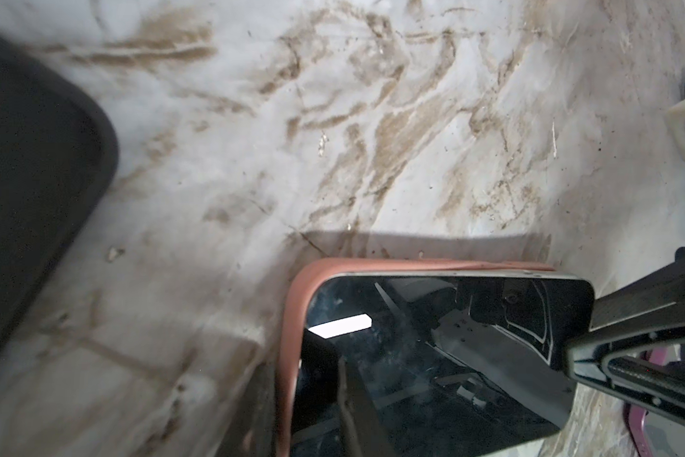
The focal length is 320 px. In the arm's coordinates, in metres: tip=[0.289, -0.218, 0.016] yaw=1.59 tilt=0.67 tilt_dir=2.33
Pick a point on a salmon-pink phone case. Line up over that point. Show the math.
Salmon-pink phone case: at (288, 321)
Going straight down, the gripper lands at: (307, 388)
Offset right in the picture: about -0.005 m
Offset up in the picture: about 0.018 m
Picture right, in the arm's axes = (cos(yaw), sin(yaw)) = (cos(1.59), sin(1.59)) = (-0.019, 1.000)
Picture up, in the arm's axes = (-sin(yaw), cos(yaw)) = (-1.000, -0.019)
Move = offset right * picture right + offset up * picture up = -0.005 * (-0.019, 1.000) + 0.018 * (-1.000, -0.019) = (-0.018, -0.005) m
Goal = tip + move = (0.289, -0.218) + (-0.018, -0.005) = (0.271, -0.223) m
Length of the move = sqrt((-0.018)^2 + (-0.005)^2) = 0.019 m
Lined up before moving (within 0.02 m)? 0.019 < 0.02, so yes
